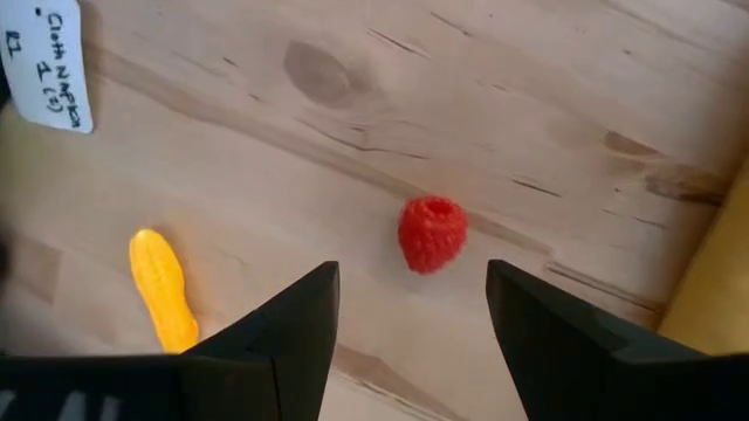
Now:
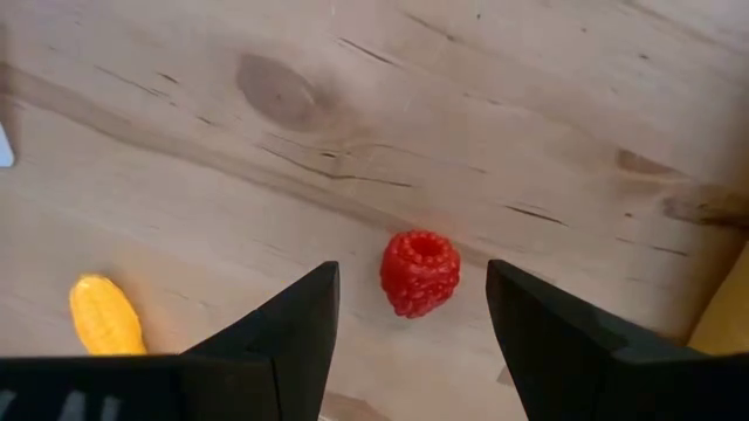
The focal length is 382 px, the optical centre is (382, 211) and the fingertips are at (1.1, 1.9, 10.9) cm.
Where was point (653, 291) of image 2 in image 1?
[636, 259]
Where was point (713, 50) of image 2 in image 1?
[682, 46]
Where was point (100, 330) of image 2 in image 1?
[151, 276]
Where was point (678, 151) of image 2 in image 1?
[658, 134]
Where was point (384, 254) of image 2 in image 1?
[402, 215]
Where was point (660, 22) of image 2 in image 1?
[641, 23]
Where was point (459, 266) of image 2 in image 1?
[466, 227]
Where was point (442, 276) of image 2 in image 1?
[452, 232]
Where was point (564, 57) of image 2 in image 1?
[561, 52]
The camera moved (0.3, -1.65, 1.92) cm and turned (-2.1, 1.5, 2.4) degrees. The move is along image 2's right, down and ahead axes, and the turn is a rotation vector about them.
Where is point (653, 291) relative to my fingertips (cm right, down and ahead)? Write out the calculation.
Match in image 1: (636, 259)
Lens distortion: small
Without the rotation = (636, 259) rotated by (2.1, -1.5, -2.4) degrees = (622, 234)
Disparity in y = 234 - 291 = -57 px
Pixels from centre = 234 - 211 = 23 px
Depth = (focal length * move down - pixels from centre * move ahead) / disparity = (382 * (-1.65) - 23 * 1.92) / (-57) = (-630.3 - 44.16) / (-57) = -674.46 / (-57) = 11.8 cm
Right of the camera = (x - centre x) * depth / focal length = (653 - 382) * 11.8 / 382 = 8.4 cm
Down from the camera = (y - centre y) * depth / focal length = (291 - 211) * 11.8 / 382 = 2.5 cm
From the fingertips = (right, down, depth) - fingertips = (8.4, 2.5, 11.8) - (1.1, 1.9, 10.9) = (7.3, 0.6, 0.9) cm
Would the fingertips close on that exact spot? no
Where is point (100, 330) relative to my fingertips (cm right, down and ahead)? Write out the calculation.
Match in image 1: (151, 276)
Lens distortion: small
Without the rotation = (151, 276) rotated by (2.1, -1.5, -2.4) degrees = (141, 273)
Disparity in y = 273 - 330 = -57 px
Pixels from centre = 273 - 211 = 62 px
Depth = (focal length * move down - pixels from centre * move ahead) / disparity = (382 * (-1.65) - 62 * 1.92) / (-57) = (-630.3 - 119.04) / (-57) = -749.34 / (-57) = 13.1 cm
Right of the camera = (x - centre x) * depth / focal length = (100 - 382) * 13.1 / 382 = -9.7 cm
Down from the camera = (y - centre y) * depth / focal length = (330 - 211) * 13.1 / 382 = 4.1 cm
From the fingertips = (right, down, depth) - fingertips = (-9.7, 4.1, 13.1) - (1.1, 1.9, 10.9) = (-10.8, 2.2, 2.2) cm
Would the fingertips close on that exact spot? no
